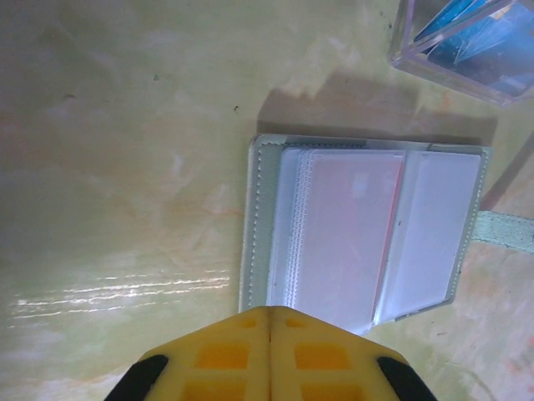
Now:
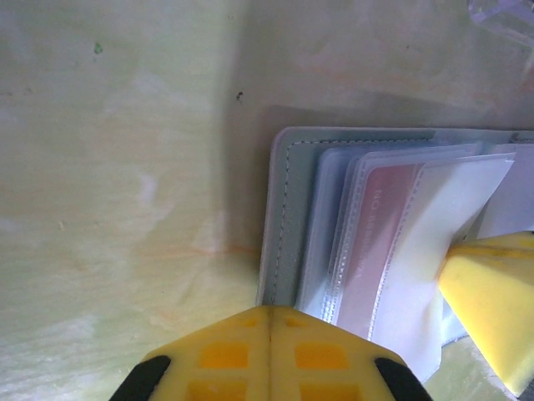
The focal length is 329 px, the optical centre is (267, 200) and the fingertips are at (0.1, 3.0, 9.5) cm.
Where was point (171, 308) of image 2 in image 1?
[187, 252]
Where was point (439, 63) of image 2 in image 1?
[370, 93]
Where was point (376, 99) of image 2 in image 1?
[327, 115]
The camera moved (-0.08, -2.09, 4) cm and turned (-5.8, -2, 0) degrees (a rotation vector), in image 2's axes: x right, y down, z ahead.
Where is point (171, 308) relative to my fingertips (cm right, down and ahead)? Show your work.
Match in image 1: (187, 252)
Lens distortion: small
Corrected for the turn = (187, 252) rotated by (5.8, 2, 0) degrees = (200, 218)
Parallax in y = 218 − 308 = -90 px
Pixels from centre = 218 − 200 = 18 px
Depth = (focal length × move down − pixels from centre × move ahead) ÷ parallax = (329 × (-2.09) − 18 × 4) ÷ (-90) = (-687.61 − 72) ÷ (-90) = -759.61 ÷ (-90) = 8.4 cm
Right of the camera = (x − centre x) × depth ÷ focal length = (171 − 267) × 8.4 ÷ 329 = -2.5 cm
Down from the camera = (y − centre y) × depth ÷ focal length = (308 − 200) × 8.4 ÷ 329 = 2.8 cm
Offset = (right, down, depth) − fingertips = (-2.5, 2.8, 8.4) − (0.1, 3.0, 9.5) = (-2.6, -0.2, -1.1) cm
Between the fingers? maybe
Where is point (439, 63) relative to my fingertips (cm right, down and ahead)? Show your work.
Match in image 1: (370, 93)
Lens distortion: small
Corrected for the turn = (370, 93) rotated by (5.8, 2, 0) degrees = (387, 53)
Parallax in x = 387 − 439 = -52 px
Pixels from centre = 387 − 267 = 120 px
Depth = (focal length × move right − pixels from centre × move ahead) ÷ parallax = (329 × (-0.08) − 120 × 4) ÷ (-52) = (-26.32 − 480) ÷ (-52) = -506.32 ÷ (-52) = 9.7 cm
Right of the camera = (x − centre x) × depth ÷ focal length = (439 − 267) × 9.7 ÷ 329 = 5.1 cm
Down from the camera = (y − centre y) × depth ÷ focal length = (63 − 200) × 9.7 ÷ 329 = -4.0 cm
Offset = (right, down, depth) − fingertips = (5.1, -4.0, 9.7) − (0.1, 3.0, 9.5) = (5.0, -7.0, 0.2) cm
Between the fingers? no
